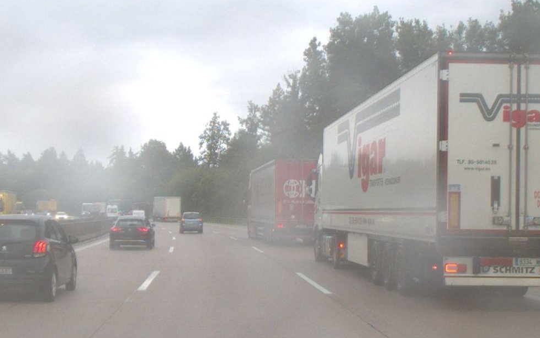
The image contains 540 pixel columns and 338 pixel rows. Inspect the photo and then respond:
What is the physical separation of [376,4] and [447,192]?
9.64ft

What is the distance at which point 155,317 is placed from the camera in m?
13.0

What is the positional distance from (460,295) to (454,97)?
2.85 m

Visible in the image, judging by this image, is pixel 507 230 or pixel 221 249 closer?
pixel 507 230

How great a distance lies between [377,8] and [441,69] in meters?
1.33

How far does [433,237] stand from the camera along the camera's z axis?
1422 centimetres

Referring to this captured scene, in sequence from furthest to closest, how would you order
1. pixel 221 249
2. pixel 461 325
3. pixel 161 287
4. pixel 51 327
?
pixel 221 249
pixel 161 287
pixel 461 325
pixel 51 327

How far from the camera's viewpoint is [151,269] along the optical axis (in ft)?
81.2

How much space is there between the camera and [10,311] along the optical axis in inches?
536

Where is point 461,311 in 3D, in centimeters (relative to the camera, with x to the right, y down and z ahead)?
(289, 205, 1349)

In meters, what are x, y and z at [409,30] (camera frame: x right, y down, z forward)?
(2.10, -1.97, 13.56)

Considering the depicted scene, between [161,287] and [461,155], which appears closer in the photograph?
[461,155]

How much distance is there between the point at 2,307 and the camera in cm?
1443

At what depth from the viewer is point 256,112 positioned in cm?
4146

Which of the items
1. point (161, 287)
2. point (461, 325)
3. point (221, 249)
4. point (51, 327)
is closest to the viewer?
point (51, 327)

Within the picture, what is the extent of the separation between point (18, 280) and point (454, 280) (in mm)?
6613

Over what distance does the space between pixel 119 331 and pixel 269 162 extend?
3024 cm

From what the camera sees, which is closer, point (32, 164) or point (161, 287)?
point (32, 164)

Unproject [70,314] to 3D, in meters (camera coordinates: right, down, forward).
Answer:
(-3.05, 2.11, 13.46)

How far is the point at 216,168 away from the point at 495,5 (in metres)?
28.5

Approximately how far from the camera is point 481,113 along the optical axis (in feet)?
44.8

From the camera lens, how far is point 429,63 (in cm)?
1371

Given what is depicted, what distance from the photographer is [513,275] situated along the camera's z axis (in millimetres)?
13694
